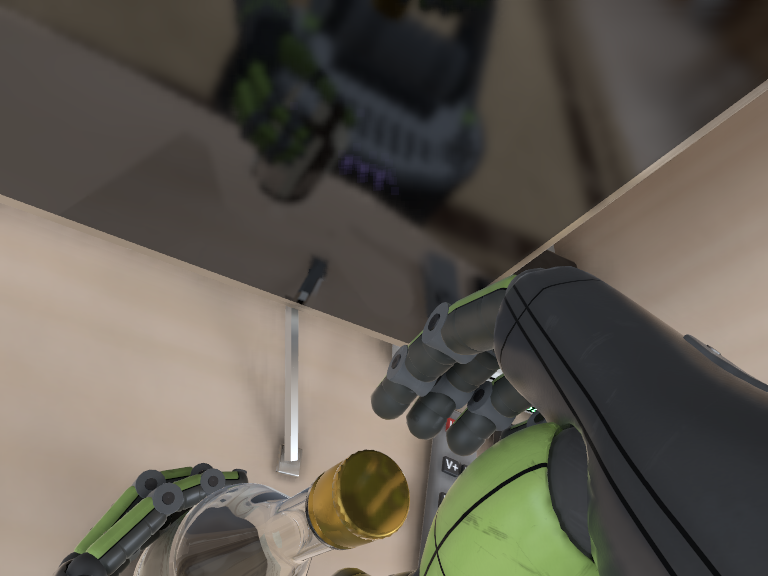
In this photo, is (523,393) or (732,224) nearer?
(523,393)

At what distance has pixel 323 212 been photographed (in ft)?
1.17

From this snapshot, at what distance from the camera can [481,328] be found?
15.6 cm

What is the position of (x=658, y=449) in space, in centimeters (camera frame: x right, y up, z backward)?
(3.9, -2.3, -7.7)

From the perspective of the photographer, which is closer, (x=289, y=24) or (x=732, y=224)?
(x=289, y=24)

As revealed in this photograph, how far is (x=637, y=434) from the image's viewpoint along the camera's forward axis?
8.1cm

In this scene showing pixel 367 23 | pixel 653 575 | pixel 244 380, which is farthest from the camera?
pixel 244 380

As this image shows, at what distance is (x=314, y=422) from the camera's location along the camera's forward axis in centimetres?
47.8

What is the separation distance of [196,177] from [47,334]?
6.92 inches

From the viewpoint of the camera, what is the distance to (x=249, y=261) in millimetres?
401

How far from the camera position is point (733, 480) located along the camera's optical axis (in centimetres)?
6.8

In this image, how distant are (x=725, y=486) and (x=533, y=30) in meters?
0.23

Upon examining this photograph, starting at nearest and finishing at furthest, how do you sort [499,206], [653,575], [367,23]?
[653,575] → [367,23] → [499,206]

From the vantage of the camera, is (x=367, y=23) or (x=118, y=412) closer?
(x=367, y=23)

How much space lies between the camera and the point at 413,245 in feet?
1.24

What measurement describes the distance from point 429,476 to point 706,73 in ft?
1.27

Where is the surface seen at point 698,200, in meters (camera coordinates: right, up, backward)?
(0.336, 0.094, -0.584)

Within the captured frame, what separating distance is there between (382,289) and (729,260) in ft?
1.16

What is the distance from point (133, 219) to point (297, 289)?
0.13 meters

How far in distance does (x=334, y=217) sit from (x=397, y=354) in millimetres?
176

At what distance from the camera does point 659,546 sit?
0.229ft

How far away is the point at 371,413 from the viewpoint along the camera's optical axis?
51.5cm

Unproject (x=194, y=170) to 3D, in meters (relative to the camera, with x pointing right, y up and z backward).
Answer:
(-0.115, 0.071, -0.332)
